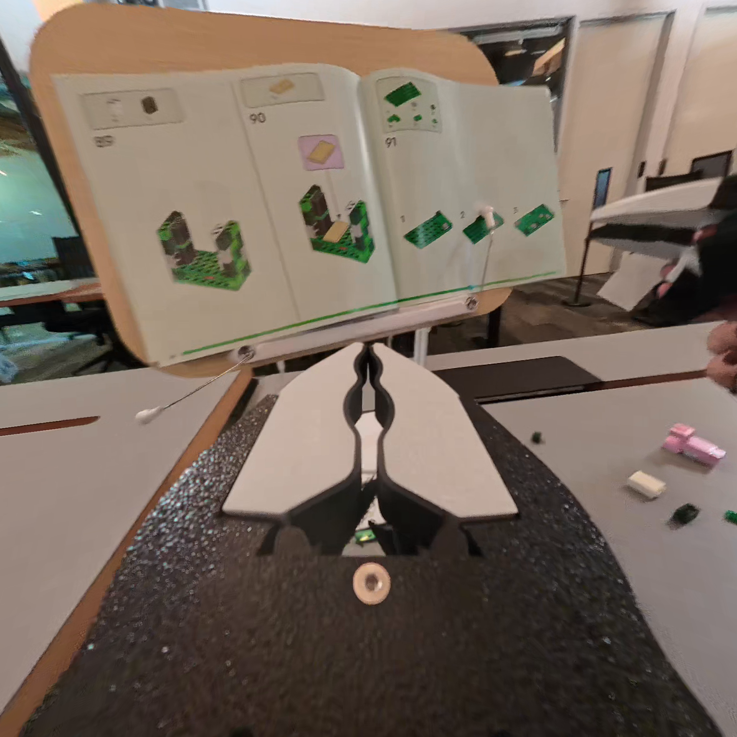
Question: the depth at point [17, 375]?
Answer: 2.781 meters

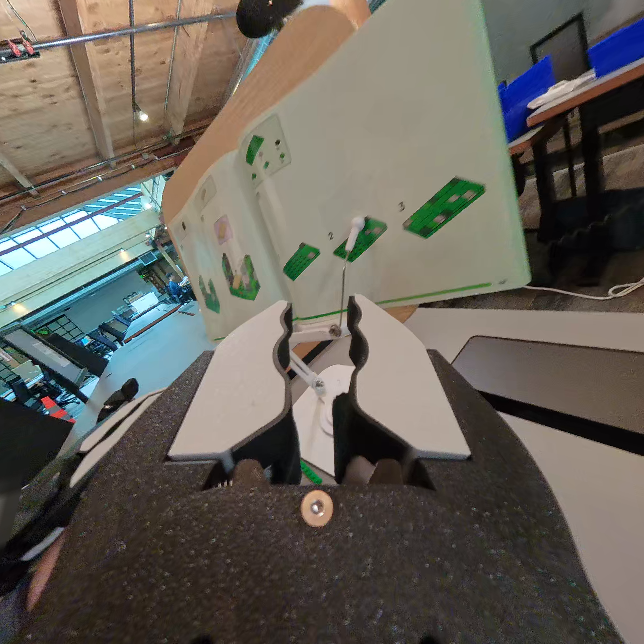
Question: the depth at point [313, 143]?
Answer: 0.202 meters

